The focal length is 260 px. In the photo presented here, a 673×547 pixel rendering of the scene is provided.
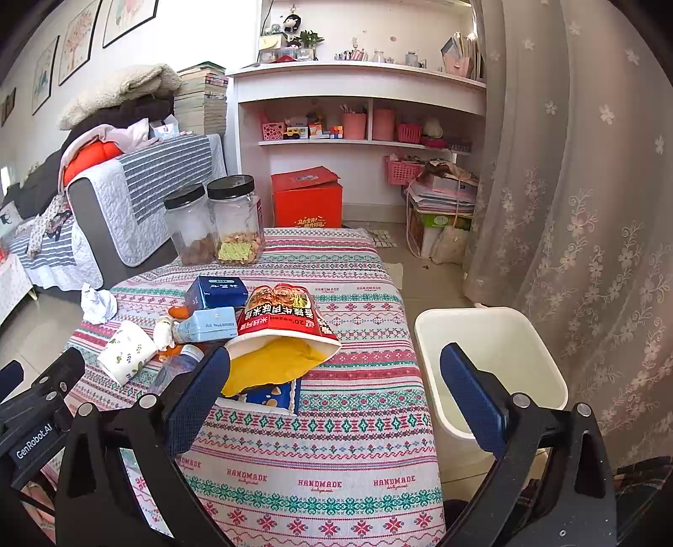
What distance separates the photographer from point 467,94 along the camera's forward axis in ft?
2.144

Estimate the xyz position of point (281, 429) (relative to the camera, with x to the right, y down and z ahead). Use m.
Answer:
(-0.059, 0.162, 0.233)

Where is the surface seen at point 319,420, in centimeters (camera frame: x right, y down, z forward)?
(-1.9, 15.7, 24.8)

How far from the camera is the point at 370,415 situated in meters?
0.252

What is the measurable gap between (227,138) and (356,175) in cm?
68.7

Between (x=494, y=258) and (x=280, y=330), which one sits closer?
(x=280, y=330)

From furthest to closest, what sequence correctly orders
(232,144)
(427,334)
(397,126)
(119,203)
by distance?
1. (232,144)
2. (397,126)
3. (119,203)
4. (427,334)

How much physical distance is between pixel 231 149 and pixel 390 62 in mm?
879

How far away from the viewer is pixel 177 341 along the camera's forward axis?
0.288 metres

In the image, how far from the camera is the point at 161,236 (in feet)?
2.307

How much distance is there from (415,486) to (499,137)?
85.2 centimetres

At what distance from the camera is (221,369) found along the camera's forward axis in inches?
3.83

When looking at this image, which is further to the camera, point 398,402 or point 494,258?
point 494,258

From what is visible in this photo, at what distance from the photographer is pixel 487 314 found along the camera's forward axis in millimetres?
391

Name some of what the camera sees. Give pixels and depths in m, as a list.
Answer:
- white bin (496, 333): 0.405 m
- noodle cup (286, 324): 0.270 m

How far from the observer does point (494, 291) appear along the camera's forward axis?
0.707m

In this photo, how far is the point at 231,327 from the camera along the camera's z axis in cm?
26.0

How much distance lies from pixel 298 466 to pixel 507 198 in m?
0.737
